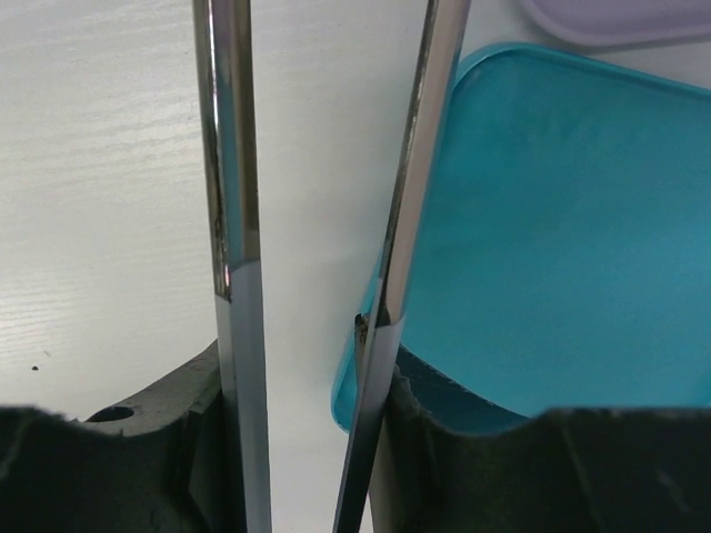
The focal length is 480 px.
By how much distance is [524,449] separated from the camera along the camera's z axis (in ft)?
0.131

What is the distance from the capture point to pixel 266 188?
0.181 metres

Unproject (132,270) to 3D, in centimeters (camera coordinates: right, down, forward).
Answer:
(-9.5, 0.2, 19.6)

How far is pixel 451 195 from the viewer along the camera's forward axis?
186mm

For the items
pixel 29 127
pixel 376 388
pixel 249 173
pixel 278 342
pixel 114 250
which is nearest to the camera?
pixel 249 173

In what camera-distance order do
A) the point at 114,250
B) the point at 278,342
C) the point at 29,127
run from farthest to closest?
the point at 278,342 → the point at 114,250 → the point at 29,127

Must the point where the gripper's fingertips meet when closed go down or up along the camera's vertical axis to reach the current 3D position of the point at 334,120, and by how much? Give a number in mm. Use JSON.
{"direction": "up", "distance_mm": 69}

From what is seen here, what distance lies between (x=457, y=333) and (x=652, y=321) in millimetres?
85

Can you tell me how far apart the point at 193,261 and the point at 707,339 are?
230 mm

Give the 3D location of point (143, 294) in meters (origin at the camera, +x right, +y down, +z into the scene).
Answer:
(-0.093, 0.012, 0.202)

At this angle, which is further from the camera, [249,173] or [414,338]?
[414,338]

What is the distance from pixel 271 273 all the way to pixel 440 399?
0.426 feet

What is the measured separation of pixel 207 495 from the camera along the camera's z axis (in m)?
0.070

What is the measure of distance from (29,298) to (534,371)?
234 millimetres

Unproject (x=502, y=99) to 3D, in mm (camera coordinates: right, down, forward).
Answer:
(49, -57, 167)

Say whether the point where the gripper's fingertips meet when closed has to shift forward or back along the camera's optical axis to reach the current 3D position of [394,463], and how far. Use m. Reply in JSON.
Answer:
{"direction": "back", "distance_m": 0.070}

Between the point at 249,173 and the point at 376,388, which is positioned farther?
the point at 376,388

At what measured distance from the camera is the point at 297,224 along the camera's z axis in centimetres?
19.0

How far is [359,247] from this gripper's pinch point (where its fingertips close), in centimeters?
5.7

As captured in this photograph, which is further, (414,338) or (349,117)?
(414,338)

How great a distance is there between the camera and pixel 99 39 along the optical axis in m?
0.151

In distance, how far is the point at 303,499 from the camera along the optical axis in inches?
11.11

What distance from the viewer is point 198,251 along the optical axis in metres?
0.193

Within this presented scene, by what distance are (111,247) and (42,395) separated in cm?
10.3

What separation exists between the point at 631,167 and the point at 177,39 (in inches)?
6.55

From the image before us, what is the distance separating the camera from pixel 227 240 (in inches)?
2.74

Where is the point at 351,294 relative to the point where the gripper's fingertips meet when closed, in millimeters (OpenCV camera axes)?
(14, -5, 60)
